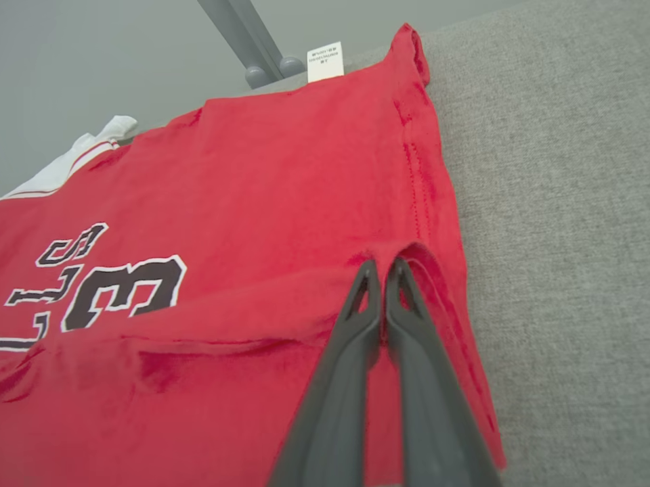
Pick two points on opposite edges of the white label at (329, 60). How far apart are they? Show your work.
True size: about 2.8 cm
Edges: (306, 66), (343, 57)
Size in the image = sqrt((343 - 306)^2 + (66 - 57)^2) = 38 px
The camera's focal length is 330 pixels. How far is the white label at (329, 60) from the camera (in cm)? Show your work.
Depth = focal length * true size / size in the image = 330 * 2.8 / 38 = 24.3 cm
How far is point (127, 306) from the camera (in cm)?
17.6
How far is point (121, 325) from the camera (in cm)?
16.1
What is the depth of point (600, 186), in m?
0.133
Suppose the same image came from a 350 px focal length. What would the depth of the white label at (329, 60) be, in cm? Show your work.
Depth = focal length * true size / size in the image = 350 * 2.8 / 38 = 25.8 cm
